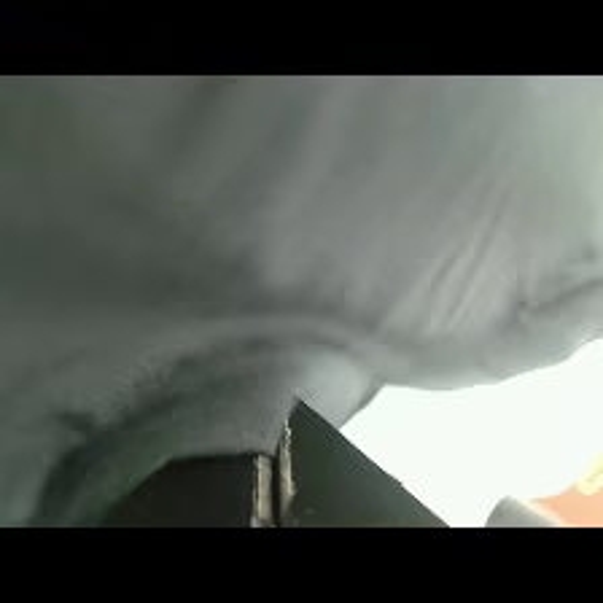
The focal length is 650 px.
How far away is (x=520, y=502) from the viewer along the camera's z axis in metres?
0.693
